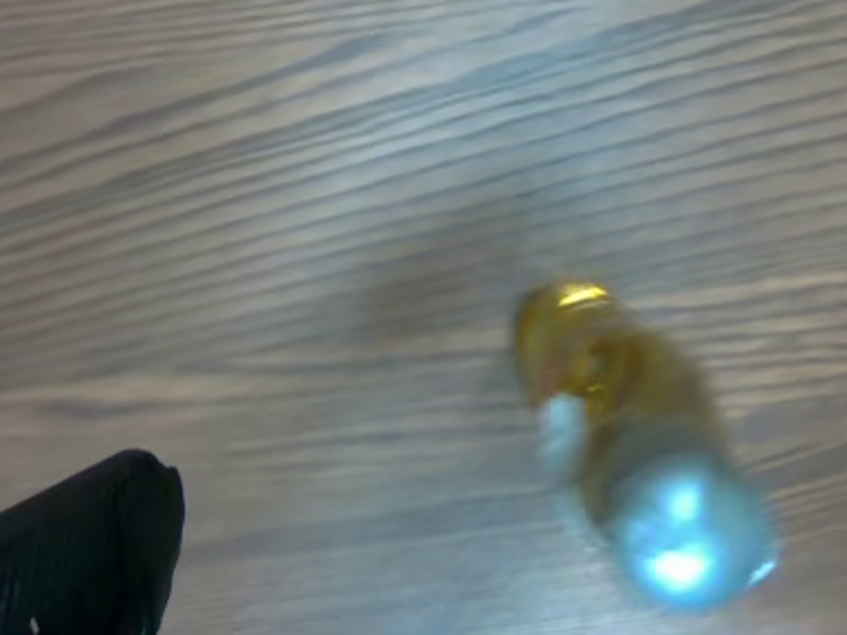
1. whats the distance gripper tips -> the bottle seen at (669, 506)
About 4.7 centimeters
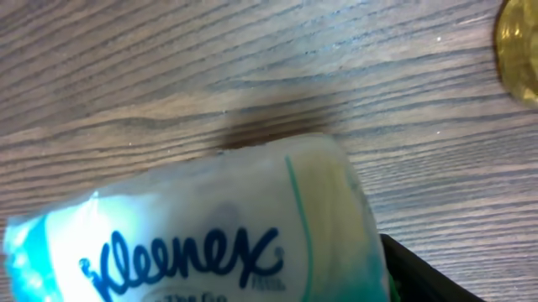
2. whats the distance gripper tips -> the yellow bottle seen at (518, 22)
About 13.9 centimeters
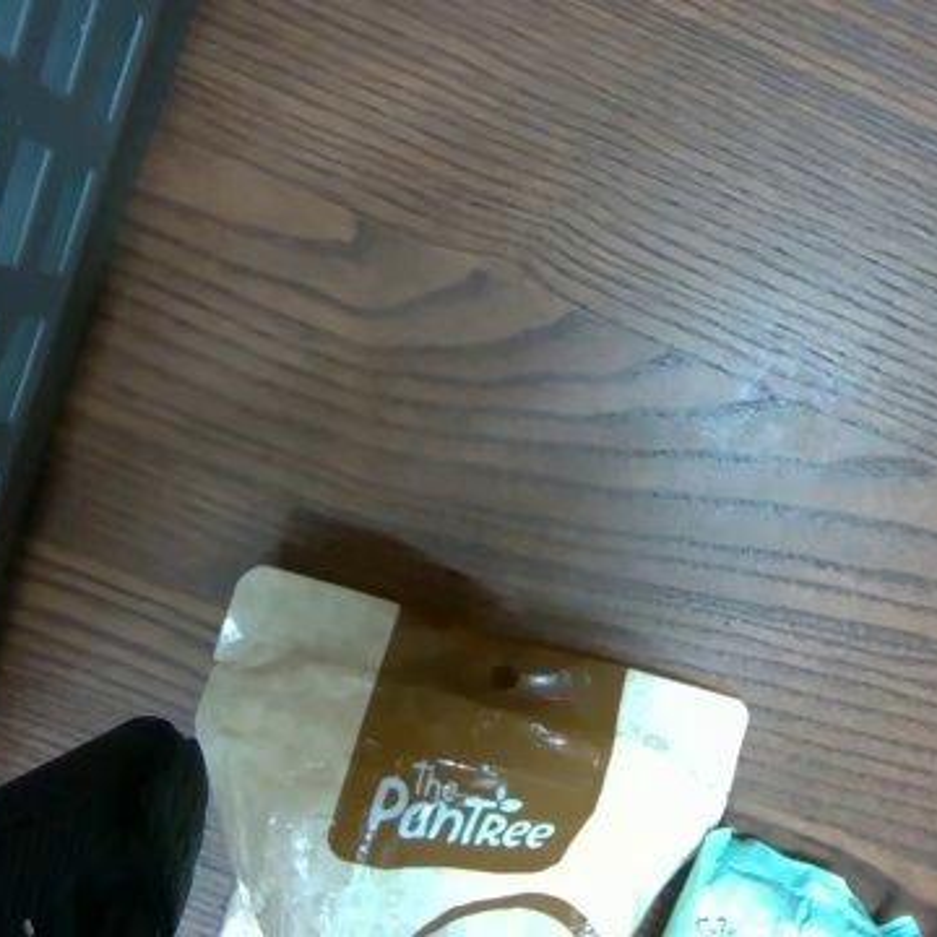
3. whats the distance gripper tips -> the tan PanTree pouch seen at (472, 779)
About 14.3 centimeters
